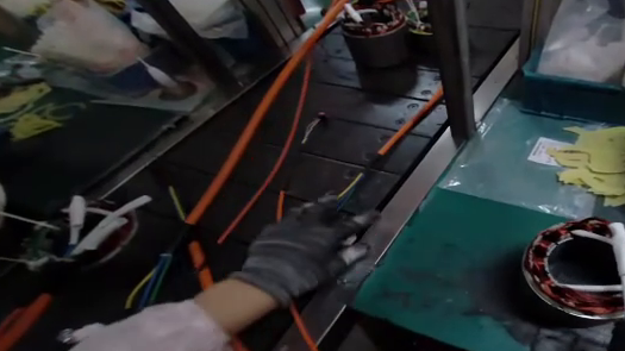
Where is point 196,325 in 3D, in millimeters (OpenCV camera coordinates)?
(-89, 163, 338)

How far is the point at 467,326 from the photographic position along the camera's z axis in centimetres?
34.3

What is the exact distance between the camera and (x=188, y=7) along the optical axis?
837 mm

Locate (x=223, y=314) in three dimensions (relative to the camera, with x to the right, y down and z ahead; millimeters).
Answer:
(-74, 162, 359)

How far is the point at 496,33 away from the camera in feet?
2.306

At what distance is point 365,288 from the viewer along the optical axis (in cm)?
41.8

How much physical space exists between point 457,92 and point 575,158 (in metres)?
0.200

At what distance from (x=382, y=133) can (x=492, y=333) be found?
42.3cm

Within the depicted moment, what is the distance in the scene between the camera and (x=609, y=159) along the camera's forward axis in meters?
0.404

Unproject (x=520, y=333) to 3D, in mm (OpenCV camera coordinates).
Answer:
(203, 214, 318)

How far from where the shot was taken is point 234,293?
366 millimetres

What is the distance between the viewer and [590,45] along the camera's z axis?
1.666 feet

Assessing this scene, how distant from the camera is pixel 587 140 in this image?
0.449 metres

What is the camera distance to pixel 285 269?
373 mm
